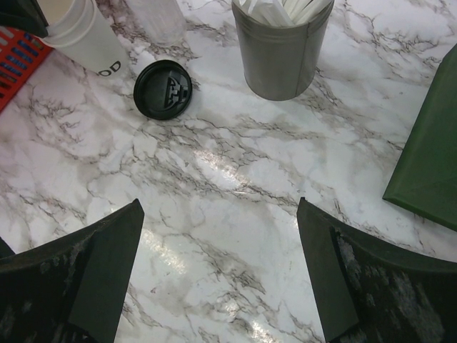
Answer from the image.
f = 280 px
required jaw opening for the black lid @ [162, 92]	91 millimetres
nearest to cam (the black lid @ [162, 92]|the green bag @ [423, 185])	The green bag
